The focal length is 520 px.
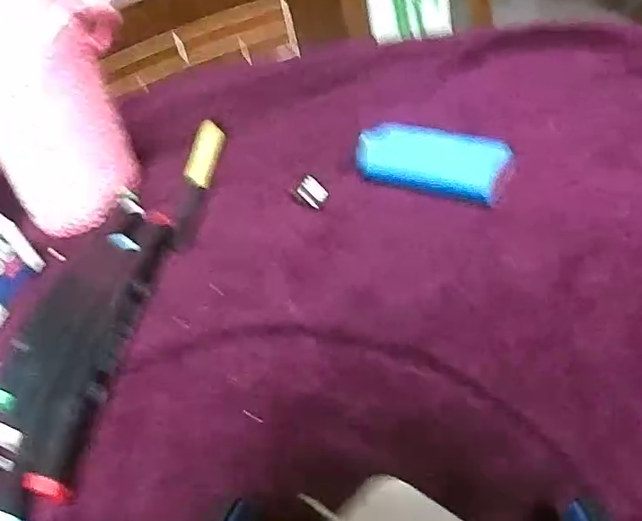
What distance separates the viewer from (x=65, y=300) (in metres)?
0.225

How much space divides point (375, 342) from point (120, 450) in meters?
0.099

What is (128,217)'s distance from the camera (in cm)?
26.8

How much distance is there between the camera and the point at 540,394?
0.144m

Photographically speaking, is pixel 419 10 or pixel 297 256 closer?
pixel 297 256

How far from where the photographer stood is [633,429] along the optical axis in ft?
0.413

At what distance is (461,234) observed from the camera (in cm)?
21.1

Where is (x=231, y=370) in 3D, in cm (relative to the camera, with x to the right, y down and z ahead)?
(-3.3, 3.8, 18.2)

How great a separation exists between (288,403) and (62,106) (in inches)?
8.20

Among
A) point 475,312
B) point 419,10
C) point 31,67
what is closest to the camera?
point 475,312

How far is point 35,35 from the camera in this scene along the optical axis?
0.741ft

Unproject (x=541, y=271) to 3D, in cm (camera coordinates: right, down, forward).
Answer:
(8.3, 0.2, 18.4)

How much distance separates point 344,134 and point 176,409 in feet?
0.631

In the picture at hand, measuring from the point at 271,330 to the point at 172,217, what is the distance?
0.102 meters

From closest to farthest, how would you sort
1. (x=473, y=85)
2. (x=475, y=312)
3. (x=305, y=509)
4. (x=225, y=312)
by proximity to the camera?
(x=305, y=509), (x=475, y=312), (x=225, y=312), (x=473, y=85)

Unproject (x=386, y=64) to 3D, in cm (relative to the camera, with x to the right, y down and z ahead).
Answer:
(4.5, -15.4, 38.3)

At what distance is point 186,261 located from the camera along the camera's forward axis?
0.241 metres

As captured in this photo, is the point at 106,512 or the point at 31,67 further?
the point at 31,67

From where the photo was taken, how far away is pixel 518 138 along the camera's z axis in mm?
266

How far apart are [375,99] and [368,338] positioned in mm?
211

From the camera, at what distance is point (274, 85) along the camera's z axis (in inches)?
15.54

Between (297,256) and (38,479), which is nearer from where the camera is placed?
(38,479)

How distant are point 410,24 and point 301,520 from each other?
116.2 centimetres
